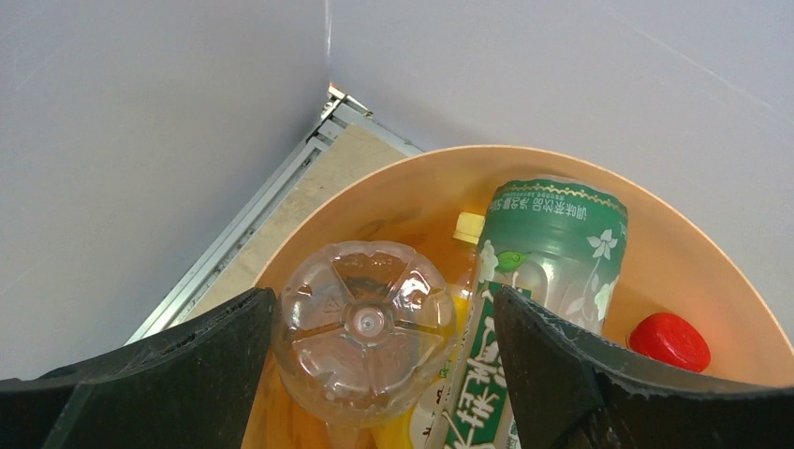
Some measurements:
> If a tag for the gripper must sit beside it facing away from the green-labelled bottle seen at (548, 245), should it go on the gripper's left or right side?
left
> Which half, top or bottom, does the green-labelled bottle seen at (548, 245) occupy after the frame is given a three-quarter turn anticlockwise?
bottom
